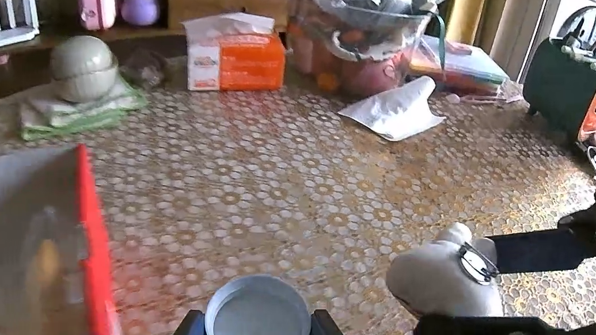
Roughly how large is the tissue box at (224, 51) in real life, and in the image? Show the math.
Actual span ≈ 13.0 cm
Endpoints: (187, 52), (285, 51)
Apparent span = √((285 - 187)² + (52 - 51)²) = 98 px
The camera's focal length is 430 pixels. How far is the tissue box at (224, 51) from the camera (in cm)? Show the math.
Depth = focal length × actual span / apparent span = 430 × 13.0 / 98 = 57.0 cm
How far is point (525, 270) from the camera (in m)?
0.167
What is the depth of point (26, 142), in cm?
47.6
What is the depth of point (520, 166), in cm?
52.1
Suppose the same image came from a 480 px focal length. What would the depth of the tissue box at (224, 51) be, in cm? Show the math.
Depth = focal length × actual span / apparent span = 480 × 13.0 / 98 = 63.7 cm
